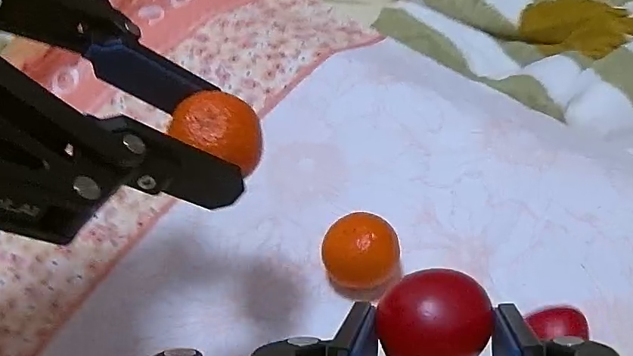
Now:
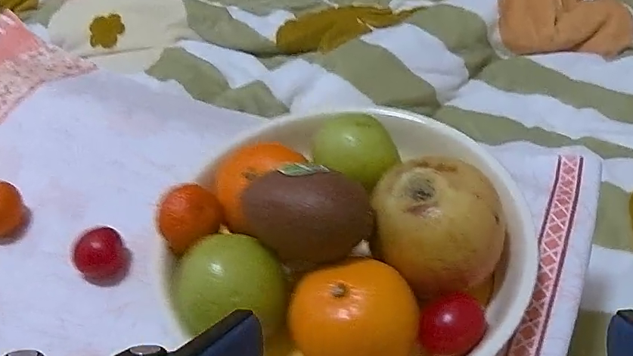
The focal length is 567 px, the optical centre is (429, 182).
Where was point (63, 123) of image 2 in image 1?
[402, 123]
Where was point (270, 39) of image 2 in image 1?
[512, 23]
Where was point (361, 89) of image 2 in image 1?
out of view
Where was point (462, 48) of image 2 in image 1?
out of view
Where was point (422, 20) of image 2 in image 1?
out of view
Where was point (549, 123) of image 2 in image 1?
out of view
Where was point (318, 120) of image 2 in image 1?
out of view
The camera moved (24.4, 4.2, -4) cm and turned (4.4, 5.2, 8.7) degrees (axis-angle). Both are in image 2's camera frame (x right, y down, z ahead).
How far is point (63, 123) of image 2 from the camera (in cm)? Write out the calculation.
Match in image 1: (402, 123)
Lens distortion: too large to triangulate
Estimated depth ≈ 38.6 cm
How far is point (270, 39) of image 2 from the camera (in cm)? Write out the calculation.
Match in image 1: (512, 23)
Lens distortion: too large to triangulate
Estimated depth ≈ 77.3 cm
